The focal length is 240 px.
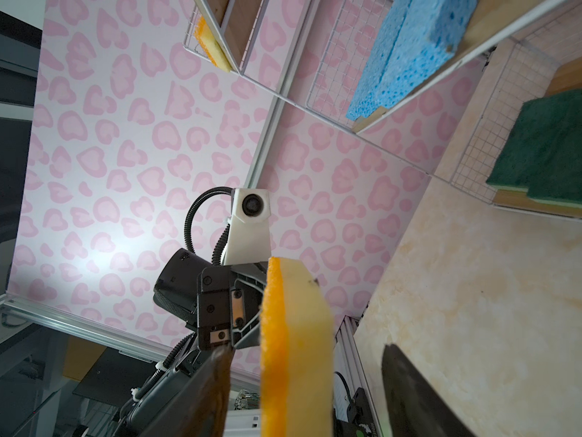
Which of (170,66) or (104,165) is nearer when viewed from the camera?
(170,66)

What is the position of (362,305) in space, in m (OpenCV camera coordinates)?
(0.218, 0.245, 0.722)

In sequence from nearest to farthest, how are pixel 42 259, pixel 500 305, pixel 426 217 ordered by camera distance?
1. pixel 500 305
2. pixel 426 217
3. pixel 42 259

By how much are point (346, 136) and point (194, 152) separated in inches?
15.30

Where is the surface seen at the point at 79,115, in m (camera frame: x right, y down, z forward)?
(-0.516, -0.235, 0.632)

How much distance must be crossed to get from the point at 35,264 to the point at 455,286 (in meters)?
1.034

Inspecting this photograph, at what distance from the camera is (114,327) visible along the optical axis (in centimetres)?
76.1

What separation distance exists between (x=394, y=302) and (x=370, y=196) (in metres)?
0.261

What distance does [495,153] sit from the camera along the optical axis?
386 millimetres

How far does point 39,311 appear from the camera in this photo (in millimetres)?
731

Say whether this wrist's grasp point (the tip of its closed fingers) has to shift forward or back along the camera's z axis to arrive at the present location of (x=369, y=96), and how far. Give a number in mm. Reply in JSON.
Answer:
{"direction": "forward", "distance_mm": 110}

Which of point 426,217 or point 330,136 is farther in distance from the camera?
point 330,136

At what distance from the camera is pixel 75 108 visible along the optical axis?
62.8 cm

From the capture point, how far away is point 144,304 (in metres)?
0.744

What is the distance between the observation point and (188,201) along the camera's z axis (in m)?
0.671

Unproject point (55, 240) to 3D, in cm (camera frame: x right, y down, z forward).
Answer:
(-64.3, 5.5, 70.8)

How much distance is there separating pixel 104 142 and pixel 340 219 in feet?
2.074

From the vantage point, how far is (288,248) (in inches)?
27.20

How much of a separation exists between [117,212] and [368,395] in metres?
0.740

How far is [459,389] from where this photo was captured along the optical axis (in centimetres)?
30.9

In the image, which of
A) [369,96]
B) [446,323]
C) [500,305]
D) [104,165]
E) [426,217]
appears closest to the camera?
[369,96]

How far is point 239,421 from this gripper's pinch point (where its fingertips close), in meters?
0.436

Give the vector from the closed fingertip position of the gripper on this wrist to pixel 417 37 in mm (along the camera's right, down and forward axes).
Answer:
(61, -139, 30)

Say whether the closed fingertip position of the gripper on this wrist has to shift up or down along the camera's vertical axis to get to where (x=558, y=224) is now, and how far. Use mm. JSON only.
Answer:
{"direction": "up", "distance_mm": 44}

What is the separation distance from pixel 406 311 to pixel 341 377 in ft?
0.813

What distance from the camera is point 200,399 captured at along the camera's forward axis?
0.229ft
